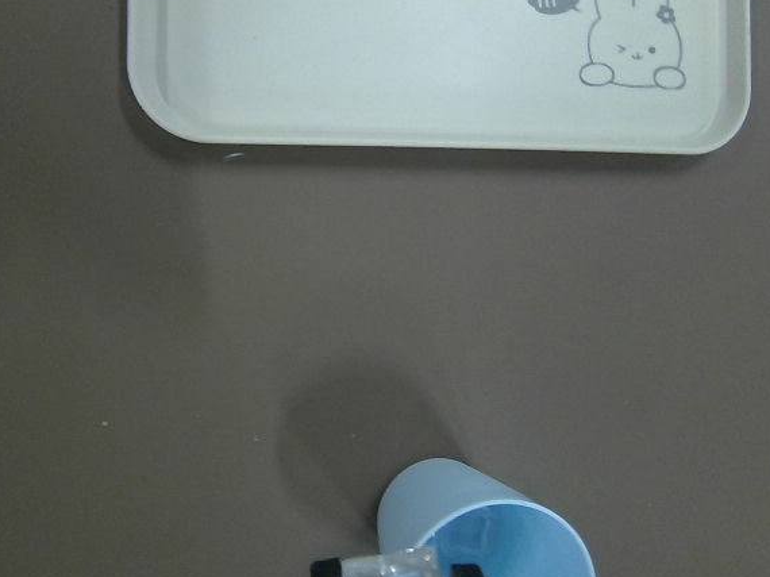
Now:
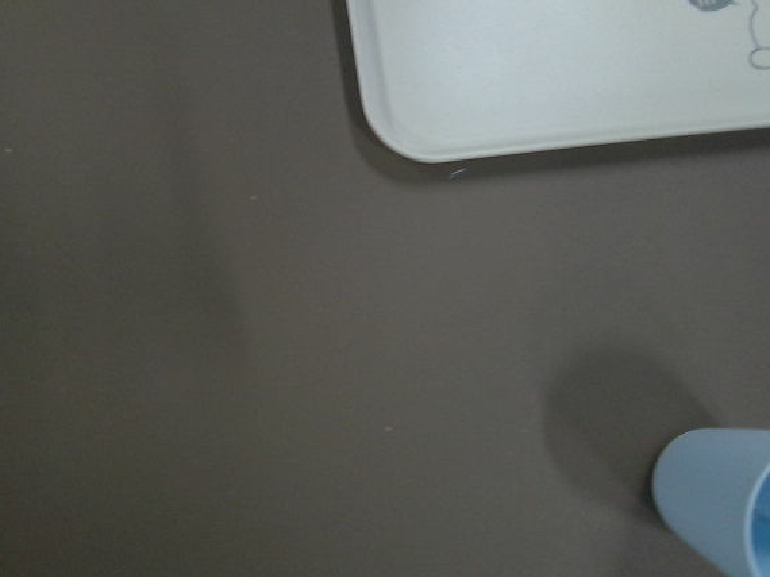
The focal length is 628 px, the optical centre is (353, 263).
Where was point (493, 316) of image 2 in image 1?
[246, 316]
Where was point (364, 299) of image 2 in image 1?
[105, 280]
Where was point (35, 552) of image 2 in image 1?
out of view
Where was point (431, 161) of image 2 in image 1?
[199, 141]
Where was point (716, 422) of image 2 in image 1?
[465, 451]
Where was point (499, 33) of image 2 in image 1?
[303, 5]
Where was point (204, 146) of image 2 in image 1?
out of view
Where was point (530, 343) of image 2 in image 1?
[281, 349]
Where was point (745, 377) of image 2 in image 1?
[503, 410]
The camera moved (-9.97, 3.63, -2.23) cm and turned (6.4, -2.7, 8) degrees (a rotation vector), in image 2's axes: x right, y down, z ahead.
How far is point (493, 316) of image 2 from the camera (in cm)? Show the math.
In image 1: (246, 316)
Lens distortion: small
Corrected for the turn = (246, 316) rotated by (-6.4, 2.7, -8) degrees = (288, 399)
Parallax in x = 288 − 493 = -205 px
Pixels from centre = 288 − 353 = -65 px
Depth = (focal length × move right − pixels from centre × move ahead) / parallax = (628 × (-9.97) − (-65) × (-2.23)) / (-205) = (-6261.16 − 144.95) / (-205) = -6406.11 / (-205) = 31.2 cm
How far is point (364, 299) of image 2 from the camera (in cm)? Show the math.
In image 1: (105, 280)
Lens distortion: small
Corrected for the turn = (105, 280) rotated by (-6.4, 2.7, -8) degrees = (145, 382)
Parallax in x = 145 − 364 = -219 px
Pixels from centre = 145 − 353 = -208 px
Depth = (focal length × move right − pixels from centre × move ahead) / parallax = (628 × (-9.97) − (-208) × (-2.23)) / (-219) = (-6261.16 − 463.84) / (-219) = -6725 / (-219) = 30.7 cm
